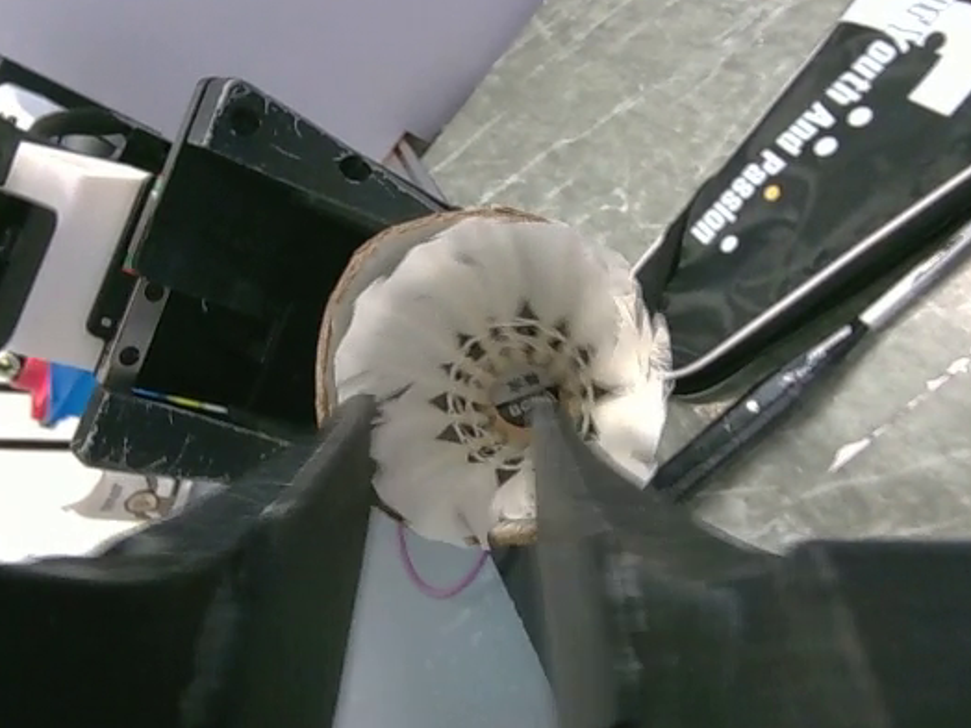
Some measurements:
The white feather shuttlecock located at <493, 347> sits 16 mm from the gripper's fingertips.
